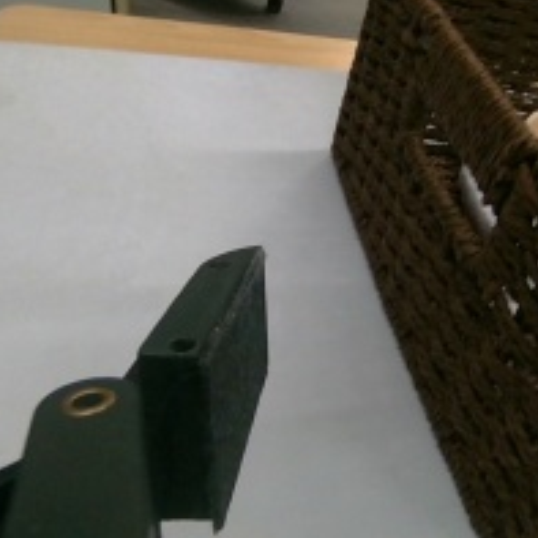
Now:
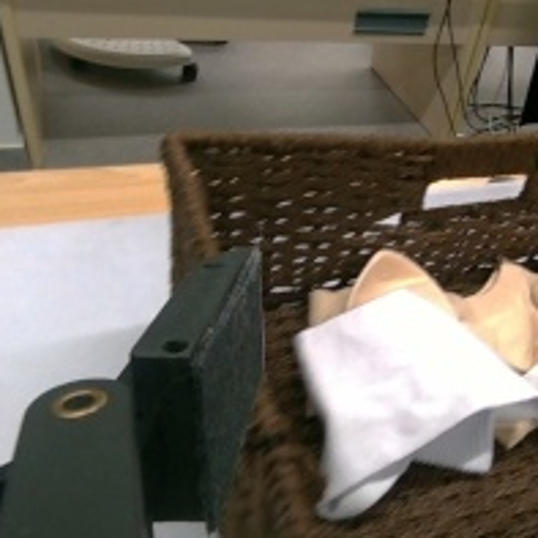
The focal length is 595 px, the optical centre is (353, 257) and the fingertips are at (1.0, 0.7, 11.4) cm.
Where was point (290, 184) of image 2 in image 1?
[473, 24]
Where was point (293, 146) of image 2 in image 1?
out of view
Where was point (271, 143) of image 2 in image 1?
out of view
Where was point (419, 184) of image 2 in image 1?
out of view
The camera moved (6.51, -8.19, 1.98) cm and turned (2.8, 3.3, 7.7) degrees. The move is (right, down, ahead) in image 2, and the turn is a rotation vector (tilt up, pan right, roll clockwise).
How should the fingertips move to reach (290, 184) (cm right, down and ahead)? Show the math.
In image 1: (473, 24)
Lens distortion: small
With the camera's turn undone = (473, 24) rotated by (-2.8, -3.3, -7.7) degrees = (407, 47)
Shift in y = 47 - 184 = -137 px
Pixels from centre = 47 - 257 = -210 px
Depth = (focal length * move down - pixels from centre * move ahead) / shift = (595 * (-8.19) - (-210) * 1.98) / (-137) = (-4873.05 - (-415.8)) / (-137) = -4457.25 / (-137) = 32.5 cm
Right of the camera = (x - centre x) * depth / focal length = (290 - 353) * 32.5 / 595 = -3.4 cm
Down from the camera = (y - centre y) * depth / focal length = (184 - 257) * 32.5 / 595 = -4.0 cm
Offset = (right, down, depth) - fingertips = (-3.4, -4.0, 32.5) - (1.0, 0.7, 11.4) = (-4.4, -4.7, 21.1) cm
Is that point where the fingertips would close? no
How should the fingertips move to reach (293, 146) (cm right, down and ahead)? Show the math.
In image 1: out of view, so can't triangulate
Depth ≈ 30.8 cm
Right of the camera = (x - centre x) * depth / focal length = (293 - 353) * 30.8 / 595 = -3.1 cm
Down from the camera = (y - centre y) * depth / focal length = (146 - 257) * 30.8 / 595 = -5.7 cm
Offset = (right, down, depth) - fingertips = (-3.1, -5.7, 30.8) - (1.0, 0.7, 11.4) = (-4.1, -6.4, 19.4) cm
Is that point where the fingertips would close? no
